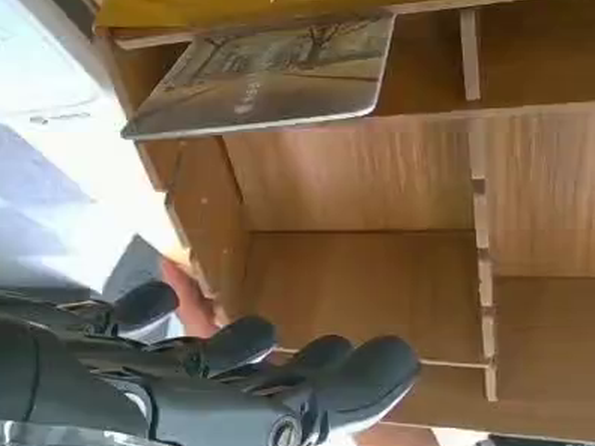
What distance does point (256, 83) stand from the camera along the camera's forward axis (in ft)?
0.461

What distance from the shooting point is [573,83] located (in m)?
0.162

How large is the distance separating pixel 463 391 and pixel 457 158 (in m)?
0.090

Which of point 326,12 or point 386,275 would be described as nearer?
point 326,12

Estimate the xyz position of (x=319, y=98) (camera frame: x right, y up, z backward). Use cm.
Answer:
(0.4, 2.5, -12.7)

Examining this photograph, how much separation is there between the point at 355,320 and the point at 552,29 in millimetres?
129

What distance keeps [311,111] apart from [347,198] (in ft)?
0.460

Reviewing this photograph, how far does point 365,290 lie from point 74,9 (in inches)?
6.23

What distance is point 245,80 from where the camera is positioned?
14.2cm

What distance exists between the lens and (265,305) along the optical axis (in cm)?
26.8

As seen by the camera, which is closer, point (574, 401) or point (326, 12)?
point (326, 12)

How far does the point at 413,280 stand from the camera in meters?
0.256

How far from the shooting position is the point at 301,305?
0.865 ft

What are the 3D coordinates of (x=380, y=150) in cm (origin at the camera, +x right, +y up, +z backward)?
(3.0, 2.7, -24.2)

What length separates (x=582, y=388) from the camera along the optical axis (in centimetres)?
24.6

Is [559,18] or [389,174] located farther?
[389,174]

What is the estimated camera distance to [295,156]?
25.3cm

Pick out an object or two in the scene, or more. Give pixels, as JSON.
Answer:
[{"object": "card", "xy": [272, 72]}]
